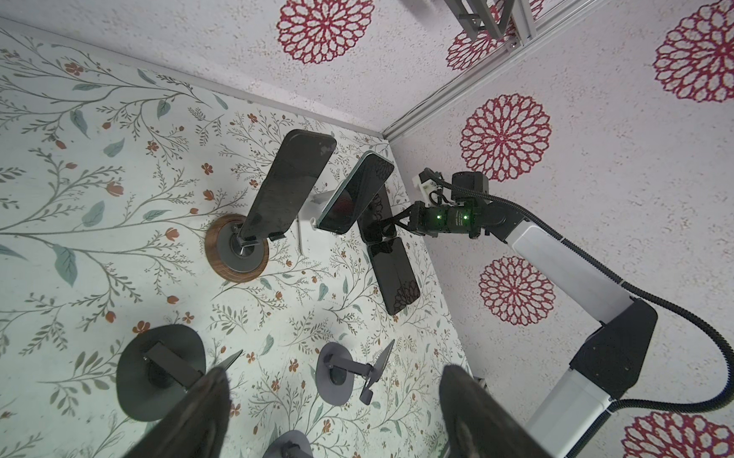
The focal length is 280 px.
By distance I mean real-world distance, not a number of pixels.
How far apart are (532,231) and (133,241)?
59.8 cm

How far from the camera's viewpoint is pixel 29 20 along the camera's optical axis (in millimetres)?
281

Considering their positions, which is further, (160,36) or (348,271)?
(348,271)

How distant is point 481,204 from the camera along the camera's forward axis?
592 mm

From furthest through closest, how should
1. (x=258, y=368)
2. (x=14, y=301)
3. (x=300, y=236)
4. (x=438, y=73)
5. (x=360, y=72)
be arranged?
(x=438, y=73)
(x=360, y=72)
(x=300, y=236)
(x=258, y=368)
(x=14, y=301)

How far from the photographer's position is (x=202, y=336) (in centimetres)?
32.0

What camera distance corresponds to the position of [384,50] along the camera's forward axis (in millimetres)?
587

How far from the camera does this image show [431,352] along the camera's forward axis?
69.0cm

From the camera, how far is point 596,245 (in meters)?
0.70

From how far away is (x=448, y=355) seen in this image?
0.75 meters

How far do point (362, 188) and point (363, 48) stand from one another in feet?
0.98

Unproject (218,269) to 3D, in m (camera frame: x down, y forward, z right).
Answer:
(0.048, 0.353, -0.195)

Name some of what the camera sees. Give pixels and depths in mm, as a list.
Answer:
- black phone (286, 183): 303 mm

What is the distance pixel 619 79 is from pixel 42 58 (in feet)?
3.18

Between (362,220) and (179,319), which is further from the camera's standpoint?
(362,220)

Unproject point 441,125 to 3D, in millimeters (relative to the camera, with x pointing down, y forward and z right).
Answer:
(-291, 863, 215)

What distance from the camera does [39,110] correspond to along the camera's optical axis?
0.849ft

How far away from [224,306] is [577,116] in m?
0.81
